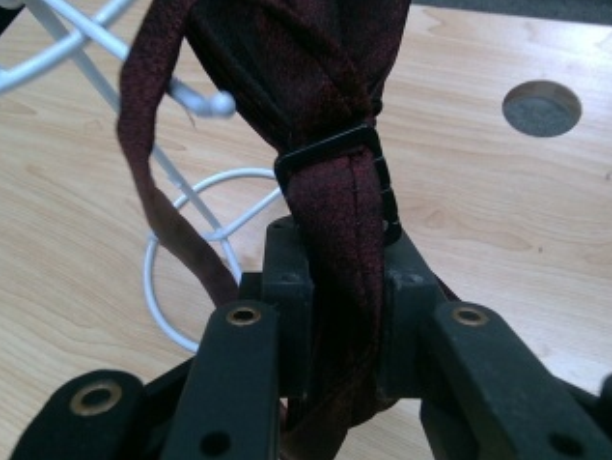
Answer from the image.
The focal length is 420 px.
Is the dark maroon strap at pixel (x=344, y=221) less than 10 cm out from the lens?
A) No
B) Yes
B
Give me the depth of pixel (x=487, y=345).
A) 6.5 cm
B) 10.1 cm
A
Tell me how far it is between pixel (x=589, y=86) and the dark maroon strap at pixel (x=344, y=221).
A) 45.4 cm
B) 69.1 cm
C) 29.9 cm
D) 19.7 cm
C
